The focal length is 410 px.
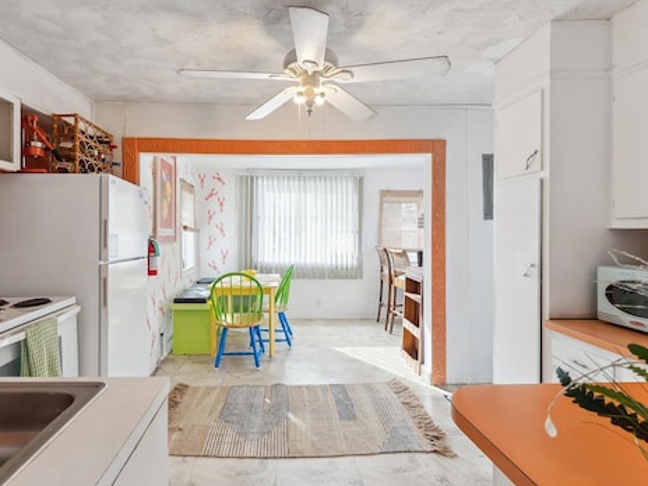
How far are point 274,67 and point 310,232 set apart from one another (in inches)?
134

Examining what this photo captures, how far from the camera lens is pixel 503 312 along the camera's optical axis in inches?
100

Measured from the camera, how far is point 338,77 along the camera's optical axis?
2032 millimetres

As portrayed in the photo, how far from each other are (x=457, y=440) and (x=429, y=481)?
0.49 meters

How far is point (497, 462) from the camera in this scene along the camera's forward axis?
82cm

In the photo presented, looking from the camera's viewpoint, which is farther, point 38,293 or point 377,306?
point 377,306

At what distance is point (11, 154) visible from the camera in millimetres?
2222

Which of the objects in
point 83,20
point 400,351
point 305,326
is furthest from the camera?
point 305,326

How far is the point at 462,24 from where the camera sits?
2158 mm

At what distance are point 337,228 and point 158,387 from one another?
4920 mm

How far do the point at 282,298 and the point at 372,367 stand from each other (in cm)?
115

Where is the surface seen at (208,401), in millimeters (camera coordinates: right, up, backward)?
(-842, -1144, -2944)

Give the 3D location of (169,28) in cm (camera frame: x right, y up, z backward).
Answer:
(-80, 111, -206)

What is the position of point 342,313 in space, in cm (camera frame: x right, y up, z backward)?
(24, -99, -592)

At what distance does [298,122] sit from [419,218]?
3.15 m

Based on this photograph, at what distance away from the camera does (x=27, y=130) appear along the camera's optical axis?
2318mm

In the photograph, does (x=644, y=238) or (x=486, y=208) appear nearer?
(x=644, y=238)

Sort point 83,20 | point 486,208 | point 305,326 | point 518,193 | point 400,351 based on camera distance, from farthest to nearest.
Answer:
point 305,326 → point 400,351 → point 486,208 → point 518,193 → point 83,20

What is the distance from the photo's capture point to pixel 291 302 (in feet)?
19.2

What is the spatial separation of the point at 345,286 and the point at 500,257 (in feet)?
11.4

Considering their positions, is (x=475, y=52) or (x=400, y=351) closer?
(x=475, y=52)

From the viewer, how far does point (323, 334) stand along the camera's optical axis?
199 inches

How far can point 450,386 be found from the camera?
3.42 meters
